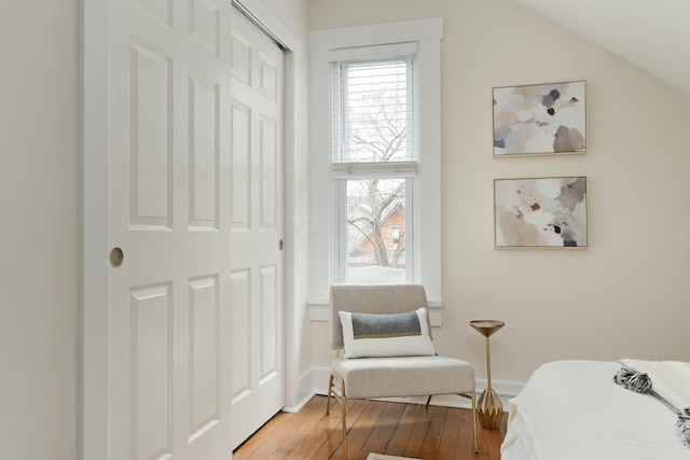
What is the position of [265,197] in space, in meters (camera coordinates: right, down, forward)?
(-0.45, -0.19, 2.83)

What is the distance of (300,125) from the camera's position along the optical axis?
10.6ft

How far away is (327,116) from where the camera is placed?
11.1ft

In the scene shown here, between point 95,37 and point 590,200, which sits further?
point 590,200

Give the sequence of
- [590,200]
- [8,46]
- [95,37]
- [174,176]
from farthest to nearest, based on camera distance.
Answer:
[590,200] > [174,176] > [95,37] > [8,46]

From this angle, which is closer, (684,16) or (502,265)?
(684,16)

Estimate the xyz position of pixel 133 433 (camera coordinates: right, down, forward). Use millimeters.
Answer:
(-703, 676, 1637)

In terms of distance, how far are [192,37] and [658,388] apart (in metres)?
2.07

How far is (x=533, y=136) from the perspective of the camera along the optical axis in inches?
119

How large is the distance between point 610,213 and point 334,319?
1.76 metres

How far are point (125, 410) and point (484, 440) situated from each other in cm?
184

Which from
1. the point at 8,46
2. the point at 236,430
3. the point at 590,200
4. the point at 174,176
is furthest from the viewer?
the point at 590,200

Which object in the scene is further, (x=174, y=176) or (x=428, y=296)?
(x=428, y=296)

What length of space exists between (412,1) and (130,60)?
86.4 inches

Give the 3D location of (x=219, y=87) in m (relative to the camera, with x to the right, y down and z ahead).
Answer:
(-0.56, -0.63, 2.19)

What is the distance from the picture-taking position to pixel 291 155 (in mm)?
3105

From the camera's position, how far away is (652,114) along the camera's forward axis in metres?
2.88

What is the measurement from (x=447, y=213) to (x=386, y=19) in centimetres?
136

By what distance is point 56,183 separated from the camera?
1.34 m

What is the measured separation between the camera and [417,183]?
327cm

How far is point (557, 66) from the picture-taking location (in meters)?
3.01

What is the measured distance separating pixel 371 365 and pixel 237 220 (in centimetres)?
101

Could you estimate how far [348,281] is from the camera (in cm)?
338
